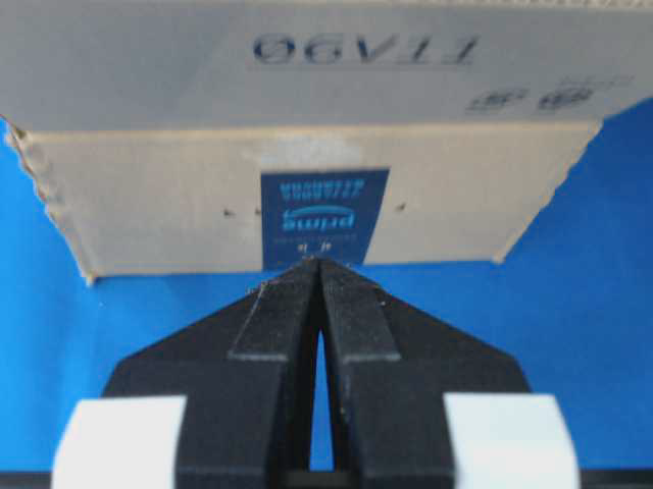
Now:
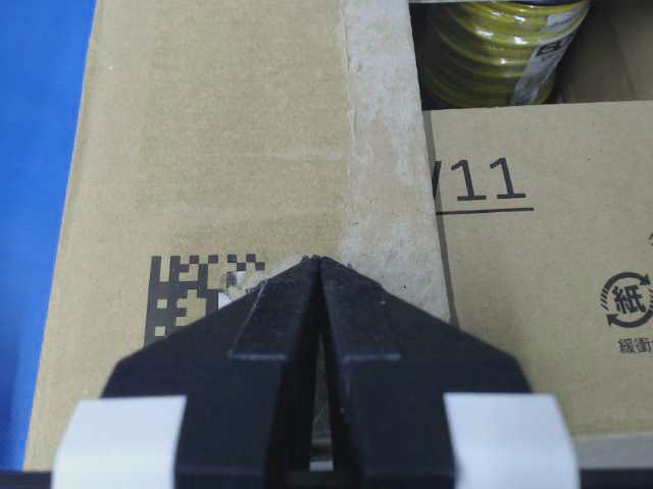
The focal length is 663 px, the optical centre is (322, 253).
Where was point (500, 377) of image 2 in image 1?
on the gripper
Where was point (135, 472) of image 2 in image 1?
on the gripper
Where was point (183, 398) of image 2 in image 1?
on the gripper
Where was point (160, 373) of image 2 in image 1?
on the gripper
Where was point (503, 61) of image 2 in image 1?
out of view
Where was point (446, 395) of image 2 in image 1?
on the gripper
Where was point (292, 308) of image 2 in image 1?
on the gripper
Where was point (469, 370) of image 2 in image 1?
on the gripper
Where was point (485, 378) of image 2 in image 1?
on the gripper
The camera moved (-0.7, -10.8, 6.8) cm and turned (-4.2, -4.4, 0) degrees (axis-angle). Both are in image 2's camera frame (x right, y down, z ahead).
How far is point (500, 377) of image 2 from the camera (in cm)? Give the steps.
Same point in image 1: it moves with the camera, so can't triangulate
Depth ≈ 8.9 cm
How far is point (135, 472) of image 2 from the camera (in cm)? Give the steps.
Same point in image 1: it moves with the camera, so can't triangulate
Depth ≈ 7.8 cm
